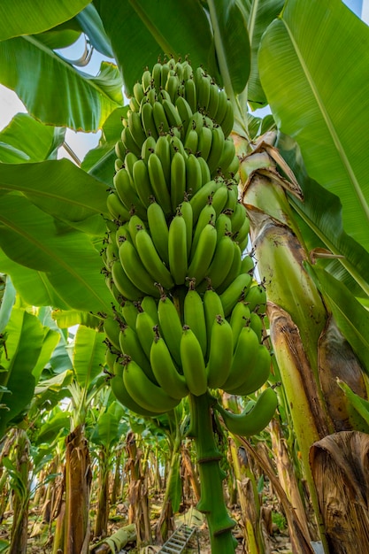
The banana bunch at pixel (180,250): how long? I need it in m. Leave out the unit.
0.924
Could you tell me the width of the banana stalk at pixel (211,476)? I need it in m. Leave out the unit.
0.053
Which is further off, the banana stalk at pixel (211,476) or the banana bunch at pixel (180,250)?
banana bunch
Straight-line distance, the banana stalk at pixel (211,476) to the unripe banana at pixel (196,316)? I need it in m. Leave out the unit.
0.364
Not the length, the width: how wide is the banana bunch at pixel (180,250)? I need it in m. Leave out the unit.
0.396
